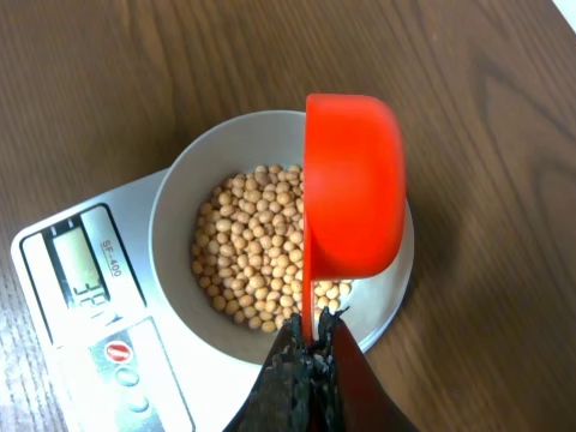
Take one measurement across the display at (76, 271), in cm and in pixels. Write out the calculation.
Real span: about 4.7 cm
Opposite edges: (61, 234), (91, 308)
Span in the image = sqrt((91 - 61)^2 + (308 - 234)^2) = 80 px
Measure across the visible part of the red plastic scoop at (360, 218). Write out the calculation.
Real span: about 2.7 cm
Opposite edges: (305, 218), (404, 219)
Span in the image = sqrt((404 - 305)^2 + (219 - 218)^2) = 99 px
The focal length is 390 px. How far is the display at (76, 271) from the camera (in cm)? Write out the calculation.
Distance = focal length * real span / span in the image = 390 * 4.7 / 80 = 22.9 cm
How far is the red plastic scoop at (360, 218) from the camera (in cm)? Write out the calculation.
Distance = focal length * real span / span in the image = 390 * 2.7 / 99 = 10.6 cm
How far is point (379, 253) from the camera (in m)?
0.105
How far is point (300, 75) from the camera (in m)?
0.295
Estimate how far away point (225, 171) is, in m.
0.210
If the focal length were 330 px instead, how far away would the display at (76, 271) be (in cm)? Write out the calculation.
Distance = focal length * real span / span in the image = 330 * 4.7 / 80 = 19.4 cm
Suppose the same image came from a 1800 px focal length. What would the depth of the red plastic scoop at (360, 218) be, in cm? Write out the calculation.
Distance = focal length * real span / span in the image = 1800 * 2.7 / 99 = 49.1 cm
